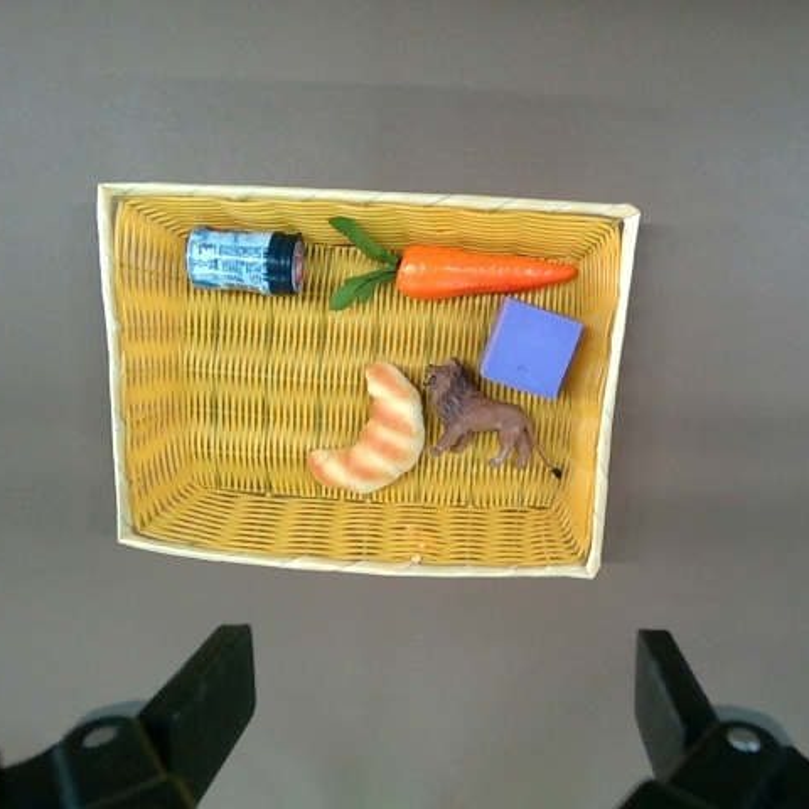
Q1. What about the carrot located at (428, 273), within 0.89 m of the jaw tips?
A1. Yes

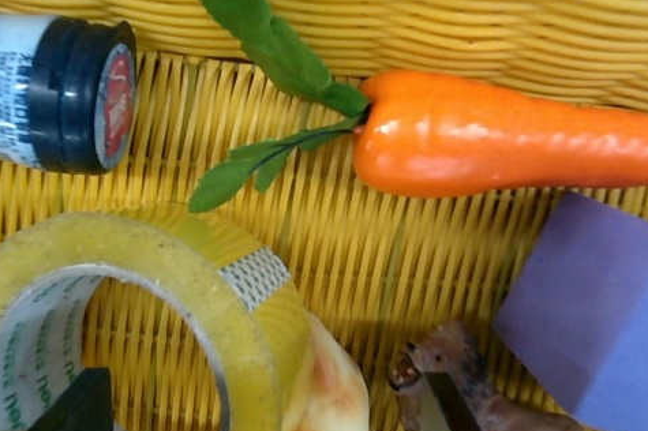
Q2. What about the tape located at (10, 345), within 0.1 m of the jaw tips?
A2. Yes

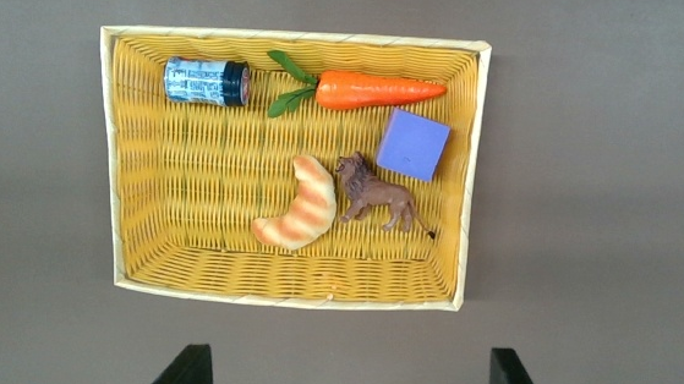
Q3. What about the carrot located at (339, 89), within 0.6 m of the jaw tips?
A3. Yes

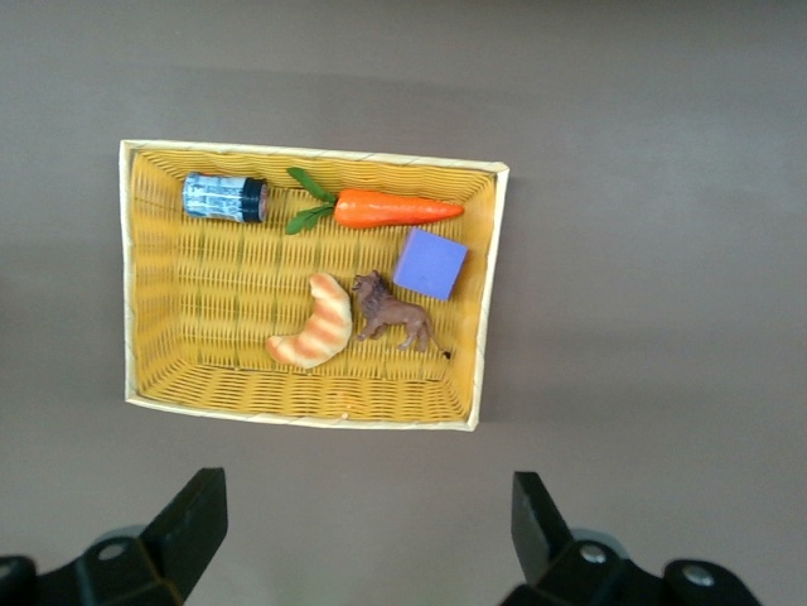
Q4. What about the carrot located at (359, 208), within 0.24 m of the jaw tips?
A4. No

